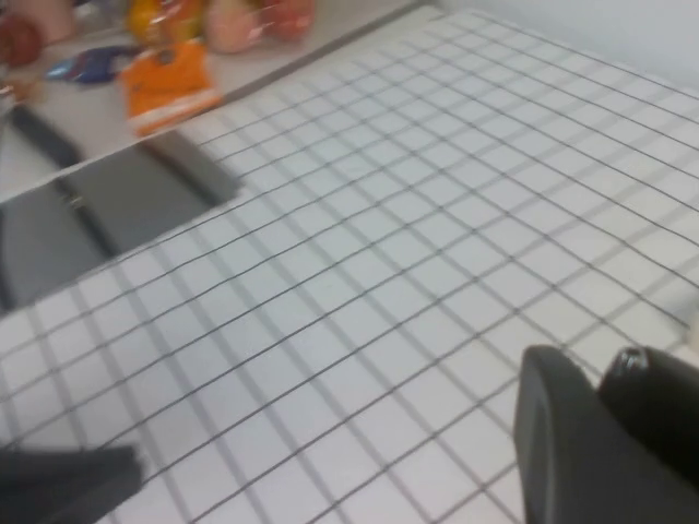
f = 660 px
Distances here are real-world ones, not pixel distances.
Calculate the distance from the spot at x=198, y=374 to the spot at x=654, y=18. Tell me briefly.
25.1 inches or so.
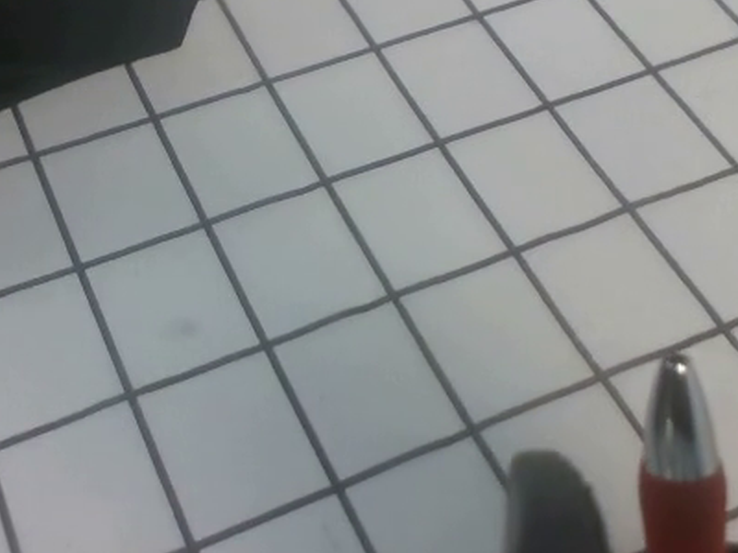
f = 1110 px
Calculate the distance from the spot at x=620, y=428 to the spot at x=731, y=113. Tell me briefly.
5.1 inches or so.
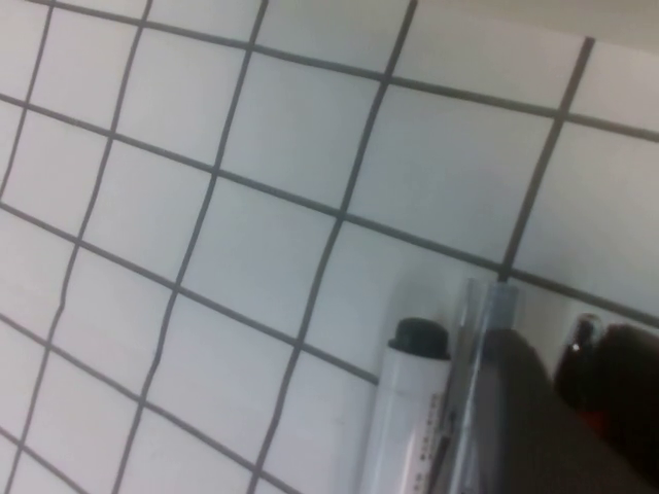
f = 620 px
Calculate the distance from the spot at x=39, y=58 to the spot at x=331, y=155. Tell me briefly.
5.4 inches or so.
